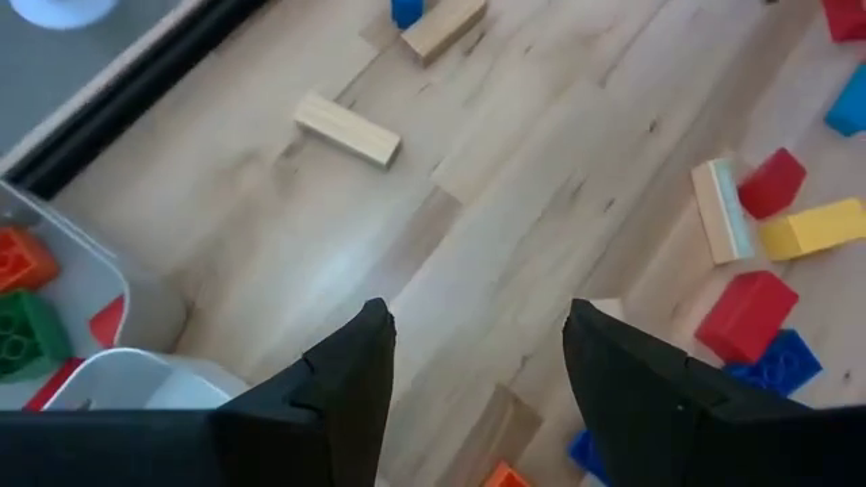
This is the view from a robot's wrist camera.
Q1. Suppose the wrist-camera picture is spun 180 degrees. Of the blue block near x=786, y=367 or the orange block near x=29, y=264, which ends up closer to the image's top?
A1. the blue block

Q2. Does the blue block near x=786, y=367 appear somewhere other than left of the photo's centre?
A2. yes

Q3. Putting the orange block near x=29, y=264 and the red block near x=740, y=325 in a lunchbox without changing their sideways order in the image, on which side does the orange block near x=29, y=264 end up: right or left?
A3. left

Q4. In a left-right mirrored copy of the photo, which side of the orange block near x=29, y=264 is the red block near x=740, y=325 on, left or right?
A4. left

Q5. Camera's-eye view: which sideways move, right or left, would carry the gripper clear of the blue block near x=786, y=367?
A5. left

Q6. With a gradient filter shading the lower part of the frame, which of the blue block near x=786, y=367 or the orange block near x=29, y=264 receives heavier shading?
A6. the blue block

